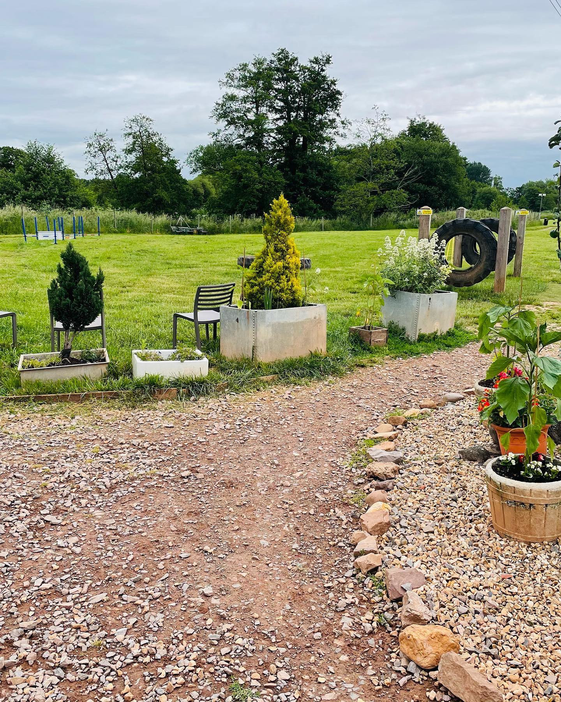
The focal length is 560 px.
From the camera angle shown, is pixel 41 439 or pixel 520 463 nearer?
pixel 520 463

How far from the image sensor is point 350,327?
809 centimetres

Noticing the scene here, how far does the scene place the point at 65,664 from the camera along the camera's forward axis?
2.46m

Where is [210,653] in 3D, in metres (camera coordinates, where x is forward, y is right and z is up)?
(2.52, -0.32, -1.37)

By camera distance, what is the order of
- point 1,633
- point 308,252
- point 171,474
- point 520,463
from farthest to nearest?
point 308,252 → point 171,474 → point 520,463 → point 1,633

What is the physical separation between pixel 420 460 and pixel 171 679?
7.85 ft

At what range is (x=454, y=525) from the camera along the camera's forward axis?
3.28m

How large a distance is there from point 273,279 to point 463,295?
20.4ft

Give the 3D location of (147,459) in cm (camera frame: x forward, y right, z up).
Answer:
(443, -106, -86)

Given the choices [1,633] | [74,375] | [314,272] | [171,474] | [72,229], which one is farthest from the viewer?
[72,229]

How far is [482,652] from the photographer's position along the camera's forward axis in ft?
7.82

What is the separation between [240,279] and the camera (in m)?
13.5

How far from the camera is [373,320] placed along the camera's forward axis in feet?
27.7

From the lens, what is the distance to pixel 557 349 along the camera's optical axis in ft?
24.1

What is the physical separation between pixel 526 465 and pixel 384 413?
94.0 inches

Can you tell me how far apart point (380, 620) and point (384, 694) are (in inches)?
16.6

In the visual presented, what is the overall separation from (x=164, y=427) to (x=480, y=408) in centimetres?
271

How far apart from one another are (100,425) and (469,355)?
492cm

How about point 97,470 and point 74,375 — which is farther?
point 74,375

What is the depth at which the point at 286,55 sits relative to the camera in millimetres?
40531

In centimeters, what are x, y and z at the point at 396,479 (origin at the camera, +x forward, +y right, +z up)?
(391, 81, -90)

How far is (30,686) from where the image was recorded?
234 centimetres

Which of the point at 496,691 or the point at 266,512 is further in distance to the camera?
the point at 266,512
